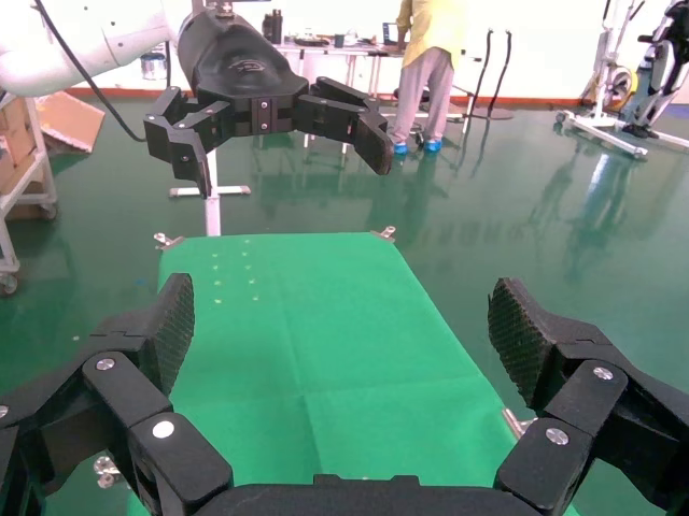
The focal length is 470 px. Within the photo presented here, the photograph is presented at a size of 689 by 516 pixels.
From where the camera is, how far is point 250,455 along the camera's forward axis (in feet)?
2.188

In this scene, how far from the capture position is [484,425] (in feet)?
2.402

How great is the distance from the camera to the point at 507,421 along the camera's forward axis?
0.739 m

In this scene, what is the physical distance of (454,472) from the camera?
26.10 inches
